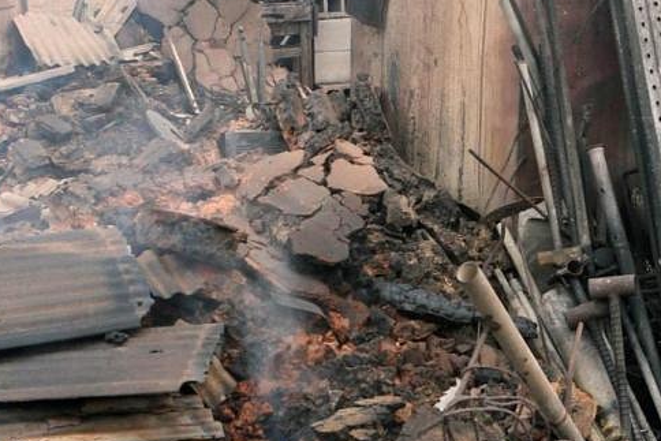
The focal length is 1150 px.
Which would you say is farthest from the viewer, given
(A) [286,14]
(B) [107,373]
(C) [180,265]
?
(A) [286,14]

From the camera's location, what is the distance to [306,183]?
576cm

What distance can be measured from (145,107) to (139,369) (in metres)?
5.26

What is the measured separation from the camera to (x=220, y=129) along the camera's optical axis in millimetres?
7958

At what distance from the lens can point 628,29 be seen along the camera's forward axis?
5.37m

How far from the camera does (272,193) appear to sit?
5689mm

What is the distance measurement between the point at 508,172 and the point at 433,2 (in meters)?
1.09

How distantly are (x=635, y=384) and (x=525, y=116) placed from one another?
145 cm

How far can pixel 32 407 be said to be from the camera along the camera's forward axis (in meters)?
4.27

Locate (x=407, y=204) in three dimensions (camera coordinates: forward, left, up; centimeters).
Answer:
(586, -39, 8)

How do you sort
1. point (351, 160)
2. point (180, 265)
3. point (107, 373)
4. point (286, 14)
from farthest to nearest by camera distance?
point (286, 14) > point (351, 160) > point (180, 265) > point (107, 373)

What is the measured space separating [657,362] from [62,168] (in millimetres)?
4506

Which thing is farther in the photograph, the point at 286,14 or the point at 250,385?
the point at 286,14

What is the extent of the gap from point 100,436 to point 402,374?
125cm

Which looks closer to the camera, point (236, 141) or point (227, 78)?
point (236, 141)

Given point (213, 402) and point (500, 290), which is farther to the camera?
point (500, 290)

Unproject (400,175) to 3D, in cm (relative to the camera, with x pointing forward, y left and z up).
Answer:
(621, -38, 24)

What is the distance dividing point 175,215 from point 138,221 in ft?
0.75

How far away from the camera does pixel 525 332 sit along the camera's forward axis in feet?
16.8

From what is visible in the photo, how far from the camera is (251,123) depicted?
7441mm

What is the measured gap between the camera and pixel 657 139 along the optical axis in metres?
5.25

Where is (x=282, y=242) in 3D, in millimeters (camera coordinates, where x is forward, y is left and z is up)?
(5356, 214, -100)

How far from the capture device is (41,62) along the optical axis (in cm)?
1097
